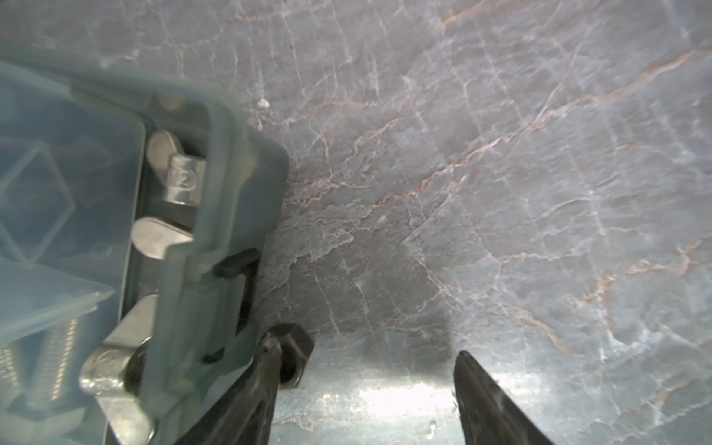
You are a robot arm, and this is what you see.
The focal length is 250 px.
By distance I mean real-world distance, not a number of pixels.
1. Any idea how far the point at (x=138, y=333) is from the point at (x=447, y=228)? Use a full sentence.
The vector from the point at (x=138, y=333) to the point at (x=447, y=228) has a length of 5.2 in.
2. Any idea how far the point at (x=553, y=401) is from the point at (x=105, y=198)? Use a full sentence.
The vector from the point at (x=553, y=401) to the point at (x=105, y=198) has a length of 7.5 in.
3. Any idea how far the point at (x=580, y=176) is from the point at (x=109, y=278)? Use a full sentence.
The vector from the point at (x=580, y=176) to the point at (x=109, y=278) has a length of 7.5 in.
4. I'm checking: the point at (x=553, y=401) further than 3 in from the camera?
Yes.
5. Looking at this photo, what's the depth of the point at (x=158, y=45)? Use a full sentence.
Along the camera's viewing axis, the point at (x=158, y=45) is 4.2 in out.
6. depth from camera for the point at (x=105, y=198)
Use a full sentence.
In camera coordinates, the point at (x=105, y=198) has a depth of 3.6 in.
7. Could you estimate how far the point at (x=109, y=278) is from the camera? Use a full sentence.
The photo places the point at (x=109, y=278) at a depth of 4.0 in.
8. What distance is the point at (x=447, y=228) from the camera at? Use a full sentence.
In this image, the depth of the point at (x=447, y=228) is roughly 4.0 in.
